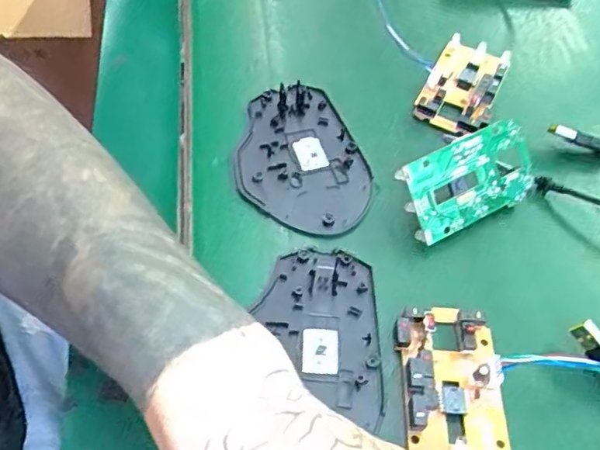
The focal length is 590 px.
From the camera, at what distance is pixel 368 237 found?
1.046 feet

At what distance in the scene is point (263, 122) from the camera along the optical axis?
359mm

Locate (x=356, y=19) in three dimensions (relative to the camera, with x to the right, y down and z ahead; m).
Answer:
(0.040, -0.146, 0.420)

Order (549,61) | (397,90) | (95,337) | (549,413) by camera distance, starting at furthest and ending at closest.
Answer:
(549,61)
(397,90)
(549,413)
(95,337)

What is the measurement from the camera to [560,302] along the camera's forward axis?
30.5 centimetres

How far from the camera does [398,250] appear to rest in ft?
1.027

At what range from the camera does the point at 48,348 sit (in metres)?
0.405

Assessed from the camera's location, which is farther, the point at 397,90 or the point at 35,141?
the point at 397,90

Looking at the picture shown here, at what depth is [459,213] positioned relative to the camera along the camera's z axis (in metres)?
0.316

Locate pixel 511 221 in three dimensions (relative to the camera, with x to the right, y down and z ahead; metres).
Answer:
(0.119, -0.002, 0.332)

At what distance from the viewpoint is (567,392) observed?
278mm

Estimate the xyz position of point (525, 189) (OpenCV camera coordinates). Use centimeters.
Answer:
(12.8, -2.0, 33.5)

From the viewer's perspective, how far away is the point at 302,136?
0.354m

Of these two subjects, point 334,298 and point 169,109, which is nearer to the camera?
point 334,298

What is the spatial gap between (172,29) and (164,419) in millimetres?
298

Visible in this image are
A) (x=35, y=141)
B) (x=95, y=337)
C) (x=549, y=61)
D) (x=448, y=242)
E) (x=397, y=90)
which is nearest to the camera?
(x=95, y=337)

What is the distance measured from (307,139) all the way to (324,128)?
0.017 meters

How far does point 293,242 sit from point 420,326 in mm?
79

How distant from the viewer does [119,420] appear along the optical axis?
24.9 centimetres

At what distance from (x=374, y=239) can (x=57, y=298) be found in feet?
0.546

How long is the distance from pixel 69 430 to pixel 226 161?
0.166 metres

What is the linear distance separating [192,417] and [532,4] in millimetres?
440
